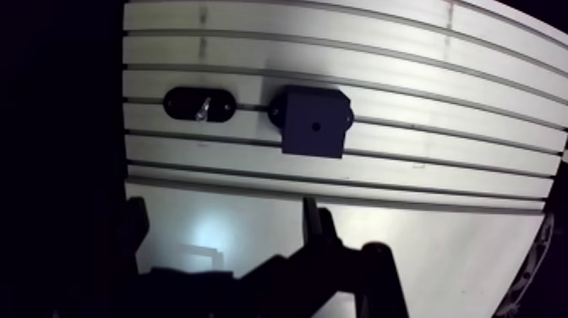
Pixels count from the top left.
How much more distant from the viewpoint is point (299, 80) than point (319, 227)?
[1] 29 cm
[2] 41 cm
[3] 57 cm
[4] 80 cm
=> 1
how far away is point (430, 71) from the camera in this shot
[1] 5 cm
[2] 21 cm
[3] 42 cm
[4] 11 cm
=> 3
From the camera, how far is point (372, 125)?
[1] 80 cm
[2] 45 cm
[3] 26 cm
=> 2
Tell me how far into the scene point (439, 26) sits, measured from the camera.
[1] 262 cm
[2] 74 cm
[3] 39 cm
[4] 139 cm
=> 3
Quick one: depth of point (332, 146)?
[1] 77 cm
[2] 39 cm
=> 2
